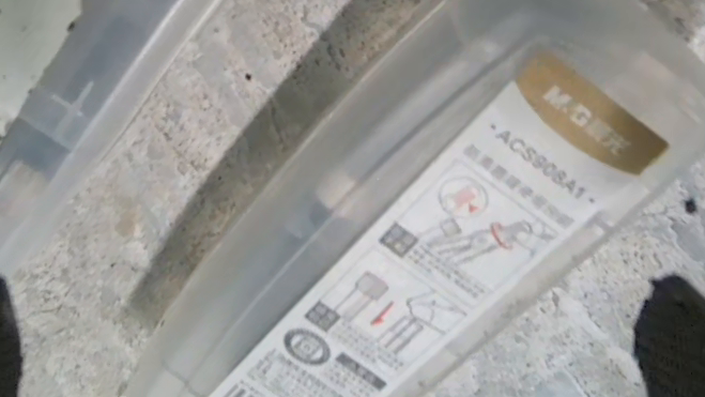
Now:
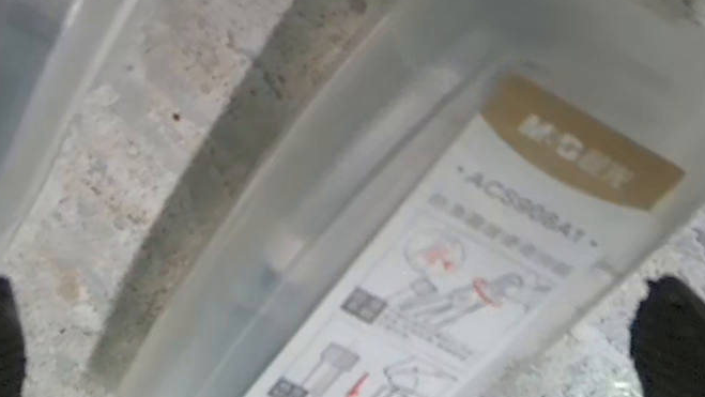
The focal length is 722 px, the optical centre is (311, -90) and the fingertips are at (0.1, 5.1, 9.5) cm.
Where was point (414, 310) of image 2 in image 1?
[440, 248]
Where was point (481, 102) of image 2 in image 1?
[516, 71]
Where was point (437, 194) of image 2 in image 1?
[471, 146]
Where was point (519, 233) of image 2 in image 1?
[533, 186]
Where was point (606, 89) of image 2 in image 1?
[614, 71]
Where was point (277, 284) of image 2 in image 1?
[326, 218]
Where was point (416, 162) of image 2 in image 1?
[458, 117]
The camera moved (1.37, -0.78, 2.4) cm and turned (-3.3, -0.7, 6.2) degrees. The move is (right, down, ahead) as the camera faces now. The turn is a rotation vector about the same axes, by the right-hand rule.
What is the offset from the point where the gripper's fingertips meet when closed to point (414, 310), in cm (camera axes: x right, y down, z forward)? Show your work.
Same point in image 1: (440, 248)
Lens distortion: small
Without the rotation = (440, 248) rotated by (3.3, 0.7, -6.2) degrees = (479, 184)
Disparity in y = 184 − 310 = -126 px
Pixels from centre = 184 − (-90) = 274 px
Depth = (focal length × move down − pixels from centre × move ahead) ÷ disparity = (722 × (-0.78) − 274 × 2.4) ÷ (-126) = (-563.16 − 657.6) ÷ (-126) = -1220.76 ÷ (-126) = 9.7 cm
Right of the camera ≈ 1.4 cm
Down from the camera ≈ 5.0 cm
From the fingertips = (right, down, depth) − fingertips = (1.4, 5.0, 9.7) − (0.1, 5.1, 9.5) = (1.3, -0.1, 0.2) cm
Between the fingers? yes
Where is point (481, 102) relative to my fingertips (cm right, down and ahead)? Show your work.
Same point in image 1: (516, 71)
Lens distortion: small
Without the rotation = (516, 71) rotated by (3.3, 0.7, -6.2) degrees = (537, 5)
Disparity in y = 5 − 102 = -97 px
Pixels from centre = 5 − (-90) = 95 px
Depth = (focal length × move down − pixels from centre × move ahead) ÷ disparity = (722 × (-0.78) − 95 × 2.4) ÷ (-97) = (-563.16 − 228) ÷ (-97) = -791.16 ÷ (-97) = 8.2 cm
Right of the camera ≈ 1.9 cm
Down from the camera ≈ 2.0 cm
From the fingertips = (right, down, depth) − fingertips = (1.9, 2.0, 8.2) − (0.1, 5.1, 9.5) = (1.8, -3.1, -1.3) cm
Between the fingers? no
